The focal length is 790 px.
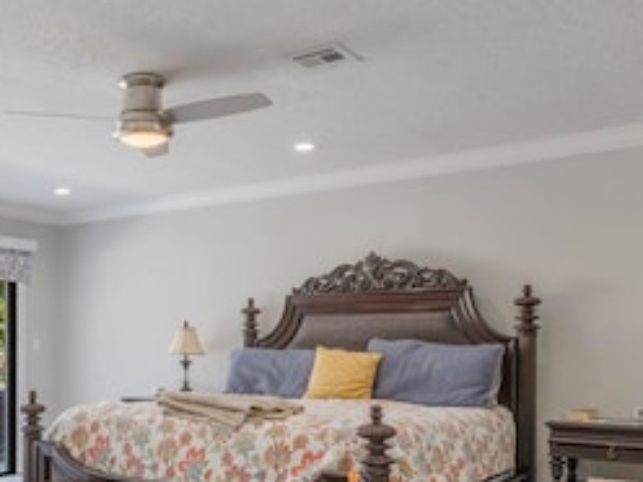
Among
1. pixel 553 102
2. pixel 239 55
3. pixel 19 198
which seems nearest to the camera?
pixel 239 55

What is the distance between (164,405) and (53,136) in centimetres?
186

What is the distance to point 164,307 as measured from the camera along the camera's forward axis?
22.6ft

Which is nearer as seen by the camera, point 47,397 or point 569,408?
point 569,408

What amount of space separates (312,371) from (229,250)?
1576 millimetres

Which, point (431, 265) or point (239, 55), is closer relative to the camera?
point (239, 55)

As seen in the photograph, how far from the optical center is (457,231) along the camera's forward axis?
18.8 feet

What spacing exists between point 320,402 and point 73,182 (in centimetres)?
274

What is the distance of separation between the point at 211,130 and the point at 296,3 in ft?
5.92

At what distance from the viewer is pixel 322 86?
13.5 feet

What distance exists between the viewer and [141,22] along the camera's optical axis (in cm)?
317

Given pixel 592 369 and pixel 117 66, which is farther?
pixel 592 369

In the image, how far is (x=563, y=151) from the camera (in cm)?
541

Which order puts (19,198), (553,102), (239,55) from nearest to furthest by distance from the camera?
(239,55) → (553,102) → (19,198)

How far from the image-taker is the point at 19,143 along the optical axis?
191 inches

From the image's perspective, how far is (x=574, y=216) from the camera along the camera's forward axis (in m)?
5.37

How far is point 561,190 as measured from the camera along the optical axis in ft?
17.8

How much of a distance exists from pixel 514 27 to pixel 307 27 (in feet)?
2.75

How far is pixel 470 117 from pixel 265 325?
2.36 metres

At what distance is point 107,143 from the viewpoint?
4974 mm

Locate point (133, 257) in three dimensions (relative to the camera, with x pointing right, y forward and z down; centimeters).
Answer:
(-174, 711, 15)

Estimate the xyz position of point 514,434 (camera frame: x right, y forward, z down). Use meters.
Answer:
(1.18, 5.15, 1.23)

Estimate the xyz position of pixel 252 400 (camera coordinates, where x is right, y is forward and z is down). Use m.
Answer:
(-0.38, 4.28, 0.88)
